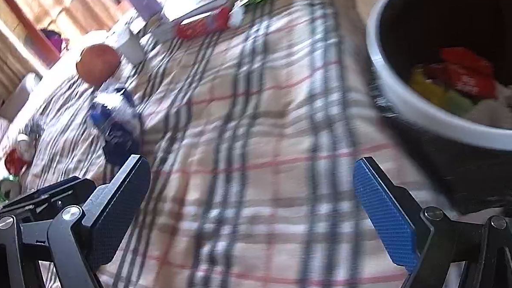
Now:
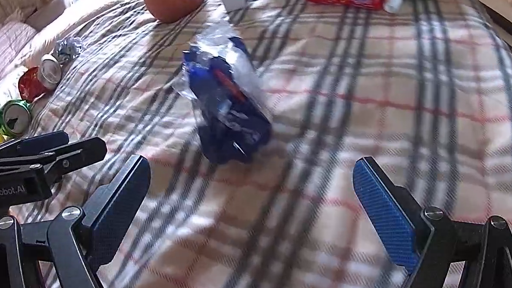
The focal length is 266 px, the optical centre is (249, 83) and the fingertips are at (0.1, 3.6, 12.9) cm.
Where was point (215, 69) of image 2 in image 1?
[103, 112]
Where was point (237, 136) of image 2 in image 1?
[121, 146]
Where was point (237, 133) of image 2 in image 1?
[119, 144]
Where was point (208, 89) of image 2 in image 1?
[101, 125]
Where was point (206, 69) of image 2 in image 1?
[99, 113]
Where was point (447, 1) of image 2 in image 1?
out of view
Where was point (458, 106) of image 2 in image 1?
[265, 83]
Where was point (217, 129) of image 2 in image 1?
[108, 146]
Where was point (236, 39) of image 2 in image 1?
[121, 89]
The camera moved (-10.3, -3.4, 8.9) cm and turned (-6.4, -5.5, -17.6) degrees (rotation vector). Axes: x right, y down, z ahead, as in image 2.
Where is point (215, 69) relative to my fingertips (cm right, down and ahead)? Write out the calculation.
Same point in image 1: (103, 112)
Lens distortion: too large to triangulate
Estimated depth ≈ 16.7 cm
Right of the camera = (x - centre x) · depth / focal length = (215 - 249) · 16.7 / 266 = -2.1 cm
Down from the camera = (y - centre y) · depth / focal length = (69 - 83) · 16.7 / 266 = -0.9 cm
From the fingertips = (right, down, depth) - fingertips = (-2.1, -0.9, 16.7) - (0.1, 3.6, 12.9) = (-2.2, -4.5, 3.8) cm
Between the fingers? no
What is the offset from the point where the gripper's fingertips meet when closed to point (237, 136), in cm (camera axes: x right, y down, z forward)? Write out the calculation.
Same point in image 1: (121, 146)
Lens distortion: too large to triangulate
Estimated depth ≈ 15.2 cm
Right of the camera = (x - centre x) · depth / focal length = (237 - 249) · 15.2 / 266 = -0.7 cm
Down from the camera = (y - centre y) · depth / focal length = (136 - 83) · 15.2 / 266 = 3.0 cm
From the fingertips = (right, down, depth) - fingertips = (-0.7, 3.0, 15.2) - (0.1, 3.6, 12.9) = (-0.8, -0.6, 2.3) cm
Between the fingers? no
